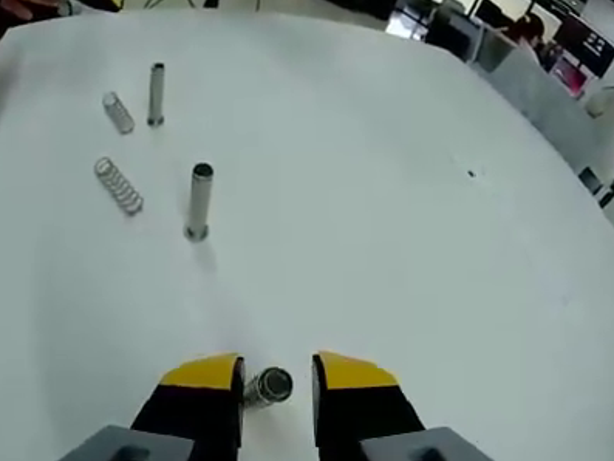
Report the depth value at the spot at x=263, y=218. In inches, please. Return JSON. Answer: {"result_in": 9.5}
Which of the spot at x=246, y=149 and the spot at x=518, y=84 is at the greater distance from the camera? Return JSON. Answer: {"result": "spot at x=518, y=84"}
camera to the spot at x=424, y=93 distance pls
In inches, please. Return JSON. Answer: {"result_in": 21.7}
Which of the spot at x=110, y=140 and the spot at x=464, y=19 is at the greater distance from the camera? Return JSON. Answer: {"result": "spot at x=464, y=19"}
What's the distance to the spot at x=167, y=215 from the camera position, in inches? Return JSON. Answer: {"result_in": 8.4}
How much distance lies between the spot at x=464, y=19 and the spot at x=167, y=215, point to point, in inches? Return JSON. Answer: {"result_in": 201.5}
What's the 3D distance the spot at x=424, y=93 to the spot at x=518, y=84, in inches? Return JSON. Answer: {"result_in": 25.8}
